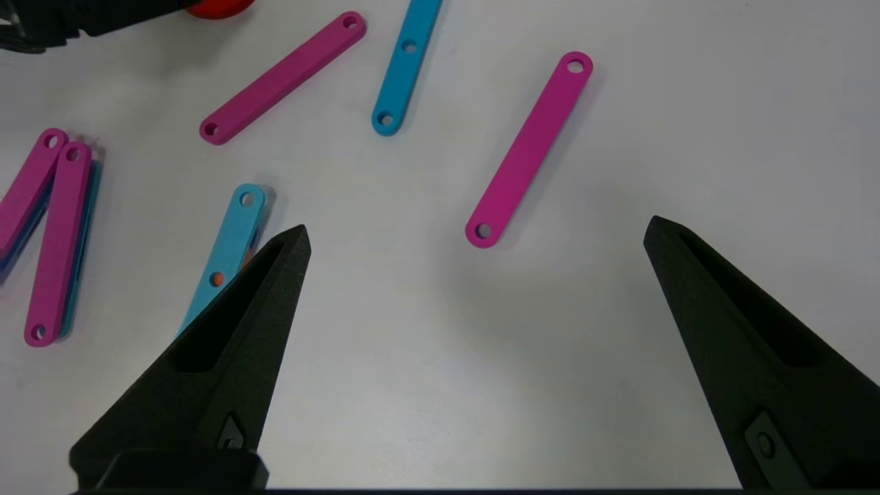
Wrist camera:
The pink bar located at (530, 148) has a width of 0.8 inches.
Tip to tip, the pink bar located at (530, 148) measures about 5.1 inches.
